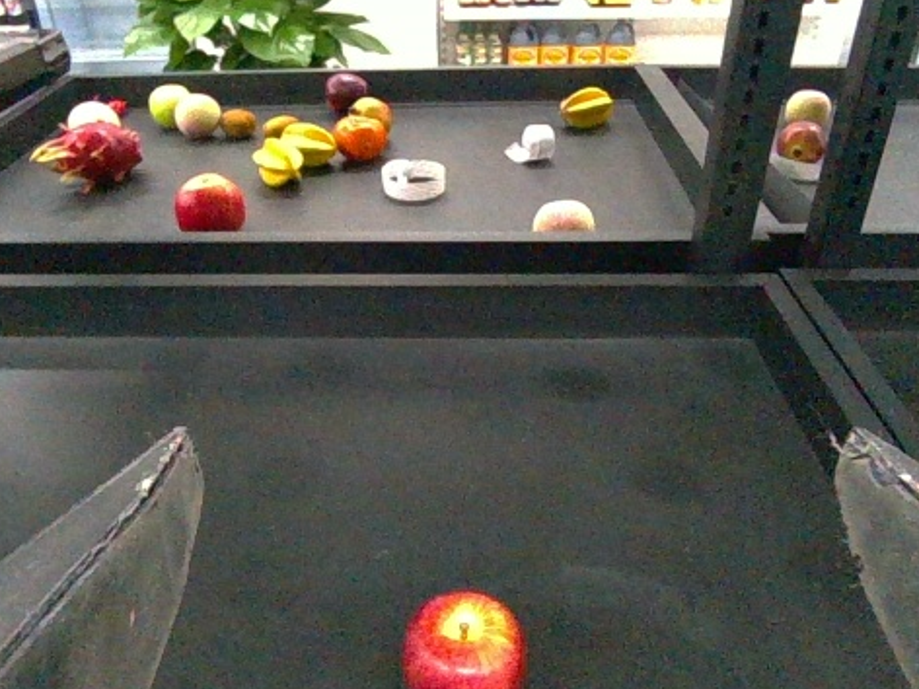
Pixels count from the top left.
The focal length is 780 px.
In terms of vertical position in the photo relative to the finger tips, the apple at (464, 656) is further down.
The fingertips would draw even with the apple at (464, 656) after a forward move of 0.208 metres.
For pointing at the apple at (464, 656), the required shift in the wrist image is down.
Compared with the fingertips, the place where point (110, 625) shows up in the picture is lower.
